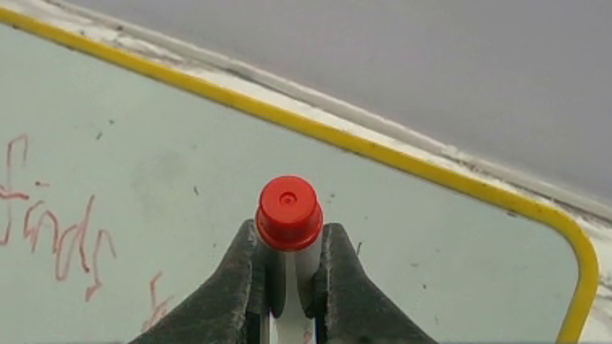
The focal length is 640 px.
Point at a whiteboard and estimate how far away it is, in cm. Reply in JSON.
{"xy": [29, 184], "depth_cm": 24.2}
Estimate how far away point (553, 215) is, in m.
0.196
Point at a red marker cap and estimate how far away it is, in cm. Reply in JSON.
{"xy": [288, 220], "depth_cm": 9.9}
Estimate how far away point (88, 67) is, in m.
0.241
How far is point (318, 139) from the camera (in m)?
0.217
